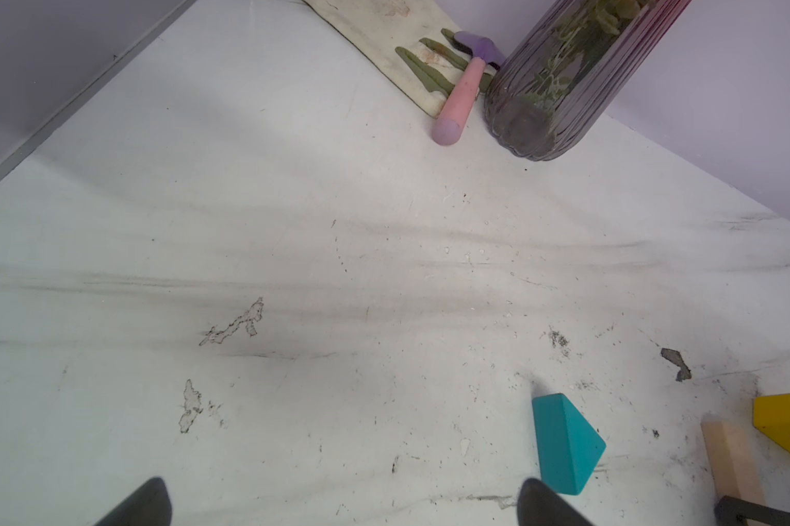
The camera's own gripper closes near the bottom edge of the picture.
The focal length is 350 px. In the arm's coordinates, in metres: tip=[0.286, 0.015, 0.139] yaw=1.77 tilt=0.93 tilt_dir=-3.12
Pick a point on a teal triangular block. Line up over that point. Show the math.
Teal triangular block: at (571, 444)
Where the gripper would land: (296, 490)
Gap right in the image ≈ 0.172 m
Gap up in the image ≈ 0.021 m
Image right, in the arm's axes = (cos(yaw), sin(yaw)) = (cos(1.77), sin(1.77)) = (-0.198, 0.980)
Image up, in the arm's axes = (-sin(yaw), cos(yaw)) = (-0.980, -0.198)
Move = gap right · image right + gap up · image up = 0.172 · (-0.198, 0.980) + 0.021 · (-0.980, -0.198) = (-0.055, 0.164) m
New position = tip + move = (0.286, 0.015) + (-0.055, 0.164) = (0.231, 0.179) m
Length of the move = √((-0.055)² + 0.164²) = 0.173 m
Lined up before the move (within 0.02 m)? 0.173 ≥ 0.02, so no
